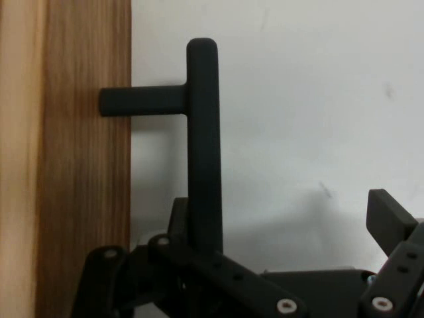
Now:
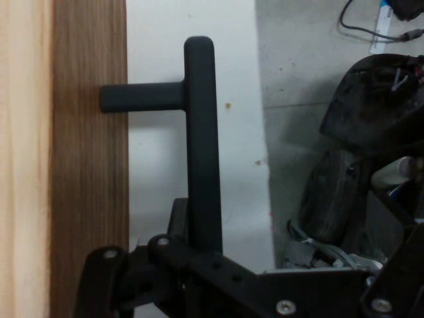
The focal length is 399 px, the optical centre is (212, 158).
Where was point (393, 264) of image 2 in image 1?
on the gripper
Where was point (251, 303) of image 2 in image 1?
on the gripper
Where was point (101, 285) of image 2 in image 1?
on the gripper
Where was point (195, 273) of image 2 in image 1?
on the gripper
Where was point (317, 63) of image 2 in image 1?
out of view
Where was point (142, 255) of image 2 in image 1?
on the gripper
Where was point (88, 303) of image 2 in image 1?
on the gripper
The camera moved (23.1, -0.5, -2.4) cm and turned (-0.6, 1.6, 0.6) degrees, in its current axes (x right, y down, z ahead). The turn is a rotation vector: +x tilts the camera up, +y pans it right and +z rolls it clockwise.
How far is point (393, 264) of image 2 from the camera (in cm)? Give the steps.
Match in image 1: it moves with the camera, so can't triangulate
Depth by eye ≈ 10.9 cm
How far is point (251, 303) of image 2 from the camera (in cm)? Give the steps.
Match in image 1: it moves with the camera, so can't triangulate
Depth by eye ≈ 9.7 cm
